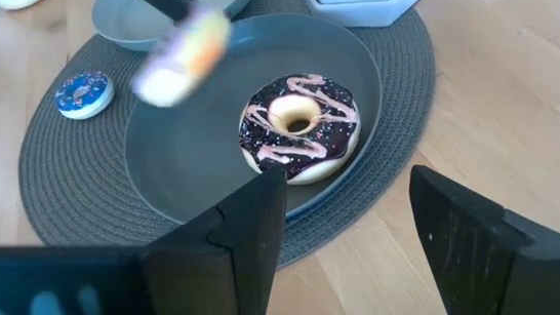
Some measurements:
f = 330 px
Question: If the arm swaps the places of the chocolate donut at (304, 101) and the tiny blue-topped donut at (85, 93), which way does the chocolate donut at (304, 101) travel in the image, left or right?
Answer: left

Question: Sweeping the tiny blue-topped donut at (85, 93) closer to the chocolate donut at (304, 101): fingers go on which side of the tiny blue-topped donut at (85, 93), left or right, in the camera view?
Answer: left

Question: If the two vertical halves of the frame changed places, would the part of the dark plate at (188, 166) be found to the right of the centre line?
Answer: yes

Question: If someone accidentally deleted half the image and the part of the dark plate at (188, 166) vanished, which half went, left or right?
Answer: left

